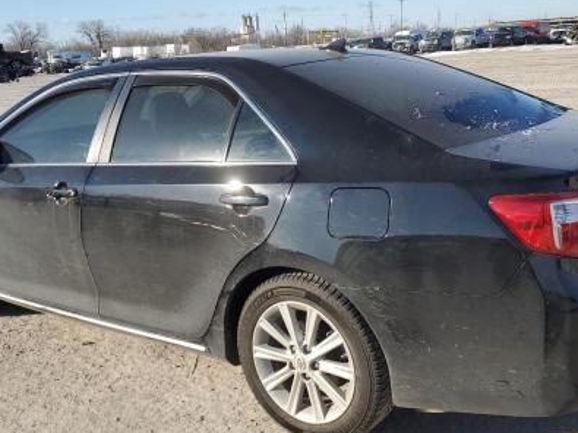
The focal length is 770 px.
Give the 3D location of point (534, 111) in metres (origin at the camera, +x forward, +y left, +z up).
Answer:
(3.78, -1.20, 0.51)

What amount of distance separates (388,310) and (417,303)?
12 centimetres

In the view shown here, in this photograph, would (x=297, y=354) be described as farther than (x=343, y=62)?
No

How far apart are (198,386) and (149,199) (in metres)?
0.99

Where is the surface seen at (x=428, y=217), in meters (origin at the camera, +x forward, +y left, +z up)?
(2.84, -0.51, 0.00)

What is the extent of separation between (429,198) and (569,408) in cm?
93

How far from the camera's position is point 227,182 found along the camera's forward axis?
3.37 meters

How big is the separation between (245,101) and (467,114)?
993 mm

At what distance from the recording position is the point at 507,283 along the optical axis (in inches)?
107

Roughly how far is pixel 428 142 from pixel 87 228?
184 cm

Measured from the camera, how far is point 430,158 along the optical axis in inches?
115

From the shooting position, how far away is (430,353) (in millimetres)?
2906

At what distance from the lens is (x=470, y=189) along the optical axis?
9.17 feet

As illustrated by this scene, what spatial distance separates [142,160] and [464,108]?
1551 mm

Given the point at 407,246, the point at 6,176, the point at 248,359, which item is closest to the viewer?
the point at 407,246

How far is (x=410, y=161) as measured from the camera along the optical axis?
2941mm

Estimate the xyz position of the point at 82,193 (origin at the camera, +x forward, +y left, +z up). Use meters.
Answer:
(3.92, 1.05, 0.12)

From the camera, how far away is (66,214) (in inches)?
157

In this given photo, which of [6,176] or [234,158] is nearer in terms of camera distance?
[234,158]

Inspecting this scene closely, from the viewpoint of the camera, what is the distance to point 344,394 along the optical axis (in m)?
3.15

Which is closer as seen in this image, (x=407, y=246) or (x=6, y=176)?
(x=407, y=246)

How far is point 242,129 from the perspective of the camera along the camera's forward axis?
136 inches

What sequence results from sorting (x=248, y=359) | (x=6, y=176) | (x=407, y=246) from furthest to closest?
1. (x=6, y=176)
2. (x=248, y=359)
3. (x=407, y=246)
